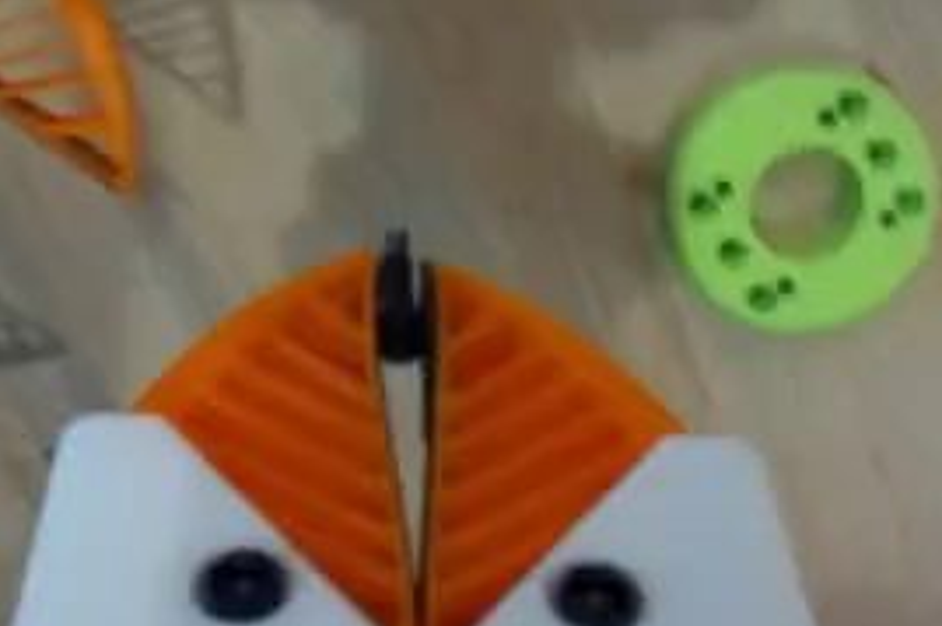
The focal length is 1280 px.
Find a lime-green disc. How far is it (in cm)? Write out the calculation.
Location: (810, 106)
Opposite edges: (670, 197), (936, 197)
Span in the image = 936 - 670 = 266 px
Actual span ≈ 8.9 cm
Depth = focal length · actual span / span in the image = 1280 · 8.9 / 266 = 42.8 cm
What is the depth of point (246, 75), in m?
0.426
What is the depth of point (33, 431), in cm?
45.4
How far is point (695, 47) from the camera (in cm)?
43.0
